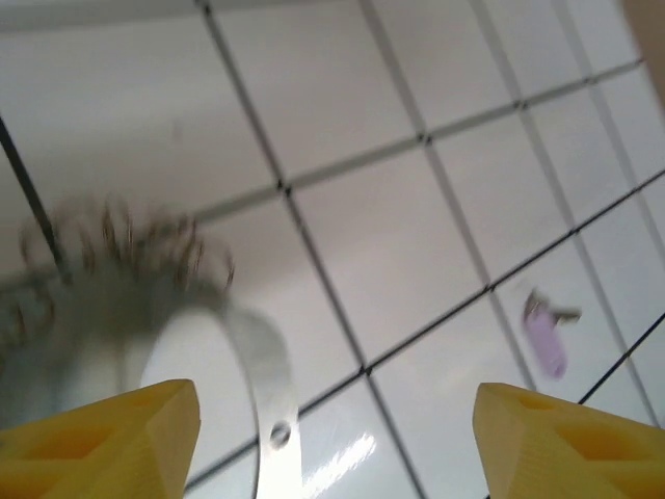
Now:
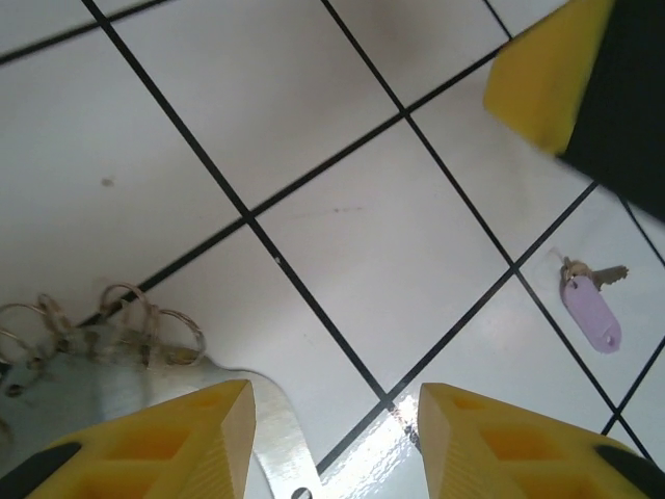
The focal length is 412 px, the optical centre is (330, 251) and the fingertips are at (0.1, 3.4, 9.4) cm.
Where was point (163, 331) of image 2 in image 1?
[200, 264]
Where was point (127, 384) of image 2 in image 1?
[161, 300]
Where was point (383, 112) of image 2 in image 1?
[402, 130]
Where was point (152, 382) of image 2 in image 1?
[182, 303]
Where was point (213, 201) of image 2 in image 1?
[254, 165]
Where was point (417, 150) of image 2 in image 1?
[426, 175]
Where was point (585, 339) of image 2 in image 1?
[537, 363]
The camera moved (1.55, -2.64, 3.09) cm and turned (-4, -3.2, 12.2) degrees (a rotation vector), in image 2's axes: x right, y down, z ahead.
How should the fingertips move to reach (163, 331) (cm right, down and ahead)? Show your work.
Match in image 1: (200, 264)
Lens distortion: small
Corrected for the turn = (200, 264) rotated by (4, 3.2, -12.2) degrees = (227, 260)
Shift in y = 260 - 331 = -71 px
Pixels from centre = 260 - 251 = 9 px
Depth = (focal length * move down - pixels from centre * move ahead) / shift = (412 * (-2.64) - 9 * 3.09) / (-71) = (-1087.68 - 27.81) / (-71) = -1115.49 / (-71) = 15.7 cm
Right of the camera = (x - centre x) * depth / focal length = (163 - 330) * 15.7 / 412 = -6.4 cm
Down from the camera = (y - centre y) * depth / focal length = (331 - 251) * 15.7 / 412 = 3.0 cm
From the fingertips = (right, down, depth) - fingertips = (-6.4, 3.0, 15.7) - (0.1, 3.4, 9.4) = (-6.5, -0.4, 6.3) cm
Between the fingers? no
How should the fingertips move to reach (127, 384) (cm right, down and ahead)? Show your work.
Match in image 1: (161, 300)
Lens distortion: small
Corrected for the turn = (161, 300) rotated by (4, 3.2, -12.2) degrees = (199, 302)
Shift in y = 302 - 384 = -82 px
Pixels from centre = 302 - 251 = 51 px
Depth = (focal length * move down - pixels from centre * move ahead) / shift = (412 * (-2.64) - 51 * 3.09) / (-82) = (-1087.68 - 157.59) / (-82) = -1245.27 / (-82) = 15.2 cm
Right of the camera = (x - centre x) * depth / focal length = (127 - 330) * 15.2 / 412 = -7.5 cm
Down from the camera = (y - centre y) * depth / focal length = (384 - 251) * 15.2 / 412 = 4.9 cm
From the fingertips = (right, down, depth) - fingertips = (-7.5, 4.9, 15.2) - (0.1, 3.4, 9.4) = (-7.6, 1.5, 5.8) cm
Between the fingers? no
